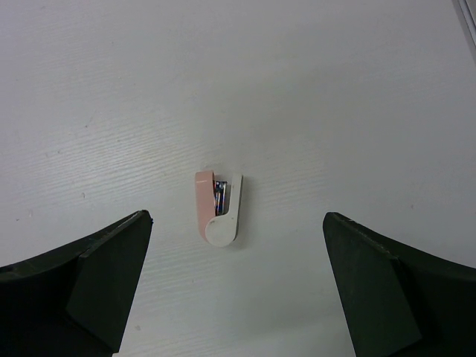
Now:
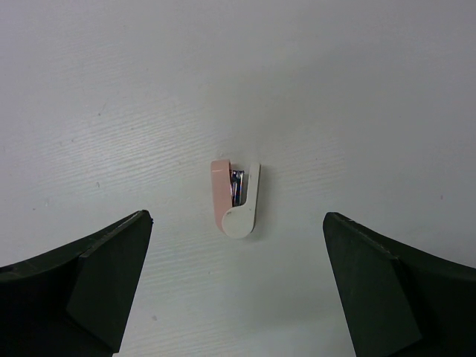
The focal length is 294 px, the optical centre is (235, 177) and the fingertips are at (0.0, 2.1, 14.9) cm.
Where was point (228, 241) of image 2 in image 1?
[212, 249]
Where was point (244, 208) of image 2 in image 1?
[227, 217]
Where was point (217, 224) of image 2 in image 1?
[201, 233]
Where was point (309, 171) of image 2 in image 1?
[290, 182]
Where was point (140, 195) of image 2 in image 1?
[125, 205]
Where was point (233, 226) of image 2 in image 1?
[216, 235]
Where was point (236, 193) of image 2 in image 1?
[219, 202]
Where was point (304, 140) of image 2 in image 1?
[285, 153]
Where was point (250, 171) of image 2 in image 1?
[232, 182]
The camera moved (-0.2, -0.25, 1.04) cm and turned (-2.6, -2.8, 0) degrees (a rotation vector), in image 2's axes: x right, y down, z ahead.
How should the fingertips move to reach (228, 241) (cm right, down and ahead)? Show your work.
Same point in image 1: (212, 249)
Lens distortion: small
With the camera's turn undone = (212, 249) rotated by (2.6, 2.8, 0) degrees = (227, 235)
Shift in y = 235 - 241 = -6 px, too small to triangulate
Depth by eye ≈ 25.7 cm
Right of the camera = (x - centre x) × depth / focal length = (228 - 235) × 25.7 / 294 = -0.6 cm
Down from the camera = (y - centre y) × depth / focal length = (241 - 177) × 25.7 / 294 = 5.6 cm
From the fingertips = (right, down, depth) - fingertips = (-0.6, 5.6, 25.7) - (0.0, 2.1, 14.9) = (-0.6, 3.5, 10.8) cm
Between the fingers? no
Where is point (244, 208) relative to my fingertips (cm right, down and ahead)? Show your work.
Same point in image 1: (227, 217)
Lens distortion: small
With the camera's turn undone = (227, 217) rotated by (2.6, 2.8, 0) degrees = (241, 203)
Shift in y = 203 - 208 = -5 px, too small to triangulate
Depth by eye ≈ 23.3 cm
Right of the camera = (x - centre x) × depth / focal length = (244 - 235) × 23.3 / 294 = 0.7 cm
Down from the camera = (y - centre y) × depth / focal length = (208 - 177) × 23.3 / 294 = 2.5 cm
From the fingertips = (right, down, depth) - fingertips = (0.7, 2.5, 23.3) - (0.0, 2.1, 14.9) = (0.7, 0.4, 8.4) cm
Between the fingers? no
